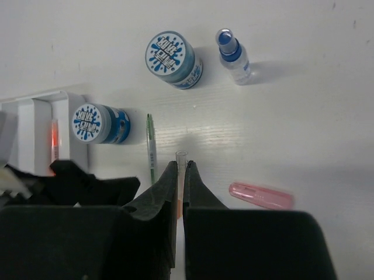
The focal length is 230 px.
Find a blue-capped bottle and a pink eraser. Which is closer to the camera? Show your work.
Blue-capped bottle: pixel (233, 55), depth ≈ 24.5 cm
Pink eraser: pixel (260, 195), depth ≈ 31.6 cm
Compare the depths: 24.5 < 31.6
Closer to the camera: blue-capped bottle
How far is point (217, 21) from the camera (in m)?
0.357
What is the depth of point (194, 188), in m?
0.097
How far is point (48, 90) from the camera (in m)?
0.468
